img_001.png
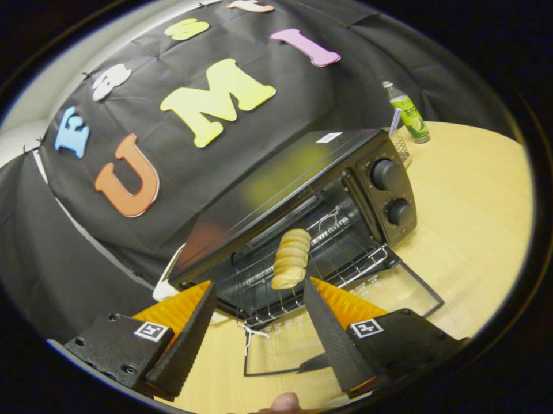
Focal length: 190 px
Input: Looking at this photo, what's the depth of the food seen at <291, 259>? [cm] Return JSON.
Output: {"result_cm": 23.3}
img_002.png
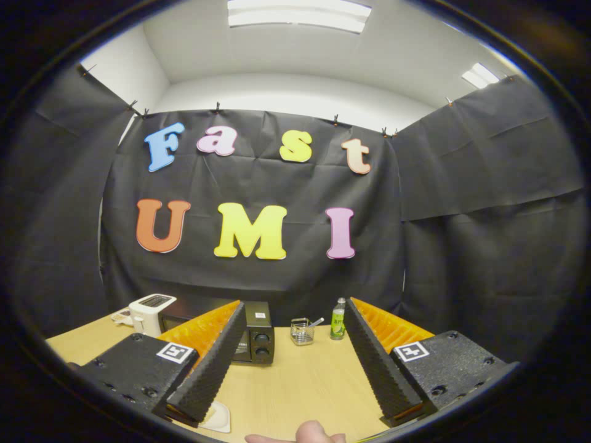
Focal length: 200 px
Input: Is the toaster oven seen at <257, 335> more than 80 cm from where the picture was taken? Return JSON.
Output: {"result": false}
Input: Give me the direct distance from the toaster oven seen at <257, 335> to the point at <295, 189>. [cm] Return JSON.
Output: {"result_cm": 87.8}
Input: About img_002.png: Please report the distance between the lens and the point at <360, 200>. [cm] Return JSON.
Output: {"result_cm": 112.9}
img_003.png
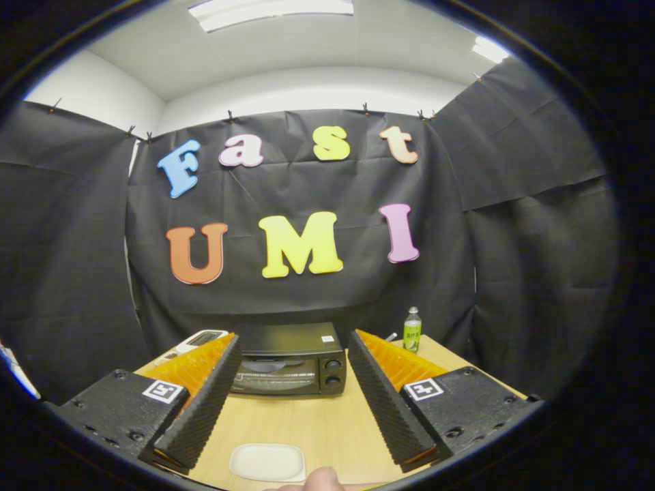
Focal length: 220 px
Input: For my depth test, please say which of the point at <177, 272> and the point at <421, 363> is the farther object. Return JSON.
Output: {"result": "point at <177, 272>"}
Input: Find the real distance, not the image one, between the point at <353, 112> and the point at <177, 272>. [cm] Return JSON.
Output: {"result_cm": 146.3}
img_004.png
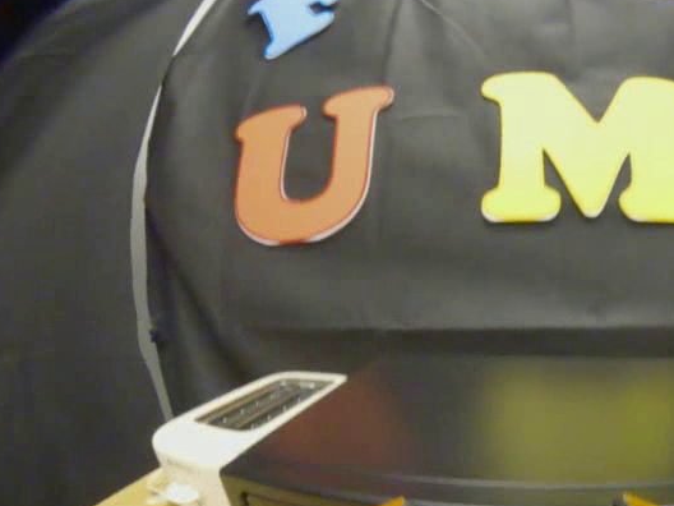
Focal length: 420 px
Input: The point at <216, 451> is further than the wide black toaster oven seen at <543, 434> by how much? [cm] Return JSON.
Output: {"result_cm": 9.6}
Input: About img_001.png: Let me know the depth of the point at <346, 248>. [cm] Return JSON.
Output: {"result_cm": 26.4}
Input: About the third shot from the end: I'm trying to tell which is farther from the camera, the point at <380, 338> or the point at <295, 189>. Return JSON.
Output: {"result": "point at <295, 189>"}
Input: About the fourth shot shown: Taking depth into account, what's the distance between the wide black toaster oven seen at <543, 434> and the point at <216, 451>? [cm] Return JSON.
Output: {"result_cm": 22.4}
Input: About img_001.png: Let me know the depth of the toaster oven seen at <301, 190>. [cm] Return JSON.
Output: {"result_cm": 17.3}
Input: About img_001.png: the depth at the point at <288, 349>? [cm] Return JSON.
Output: {"result_cm": 19.4}
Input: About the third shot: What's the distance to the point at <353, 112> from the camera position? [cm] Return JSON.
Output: {"result_cm": 118.0}
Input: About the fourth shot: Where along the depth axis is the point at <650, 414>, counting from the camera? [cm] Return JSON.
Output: {"result_cm": 16.0}
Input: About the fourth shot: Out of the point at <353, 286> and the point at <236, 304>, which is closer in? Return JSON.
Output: {"result": "point at <353, 286>"}
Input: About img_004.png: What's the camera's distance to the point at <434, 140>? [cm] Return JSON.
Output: {"result_cm": 65.0}
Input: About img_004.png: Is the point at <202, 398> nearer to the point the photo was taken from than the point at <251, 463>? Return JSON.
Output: {"result": false}
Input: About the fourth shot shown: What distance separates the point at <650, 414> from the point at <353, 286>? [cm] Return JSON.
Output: {"result_cm": 50.6}
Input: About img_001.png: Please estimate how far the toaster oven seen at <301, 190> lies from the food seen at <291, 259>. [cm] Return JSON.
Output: {"result_cm": 11.2}
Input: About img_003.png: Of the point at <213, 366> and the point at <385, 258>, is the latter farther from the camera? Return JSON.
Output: {"result": true}
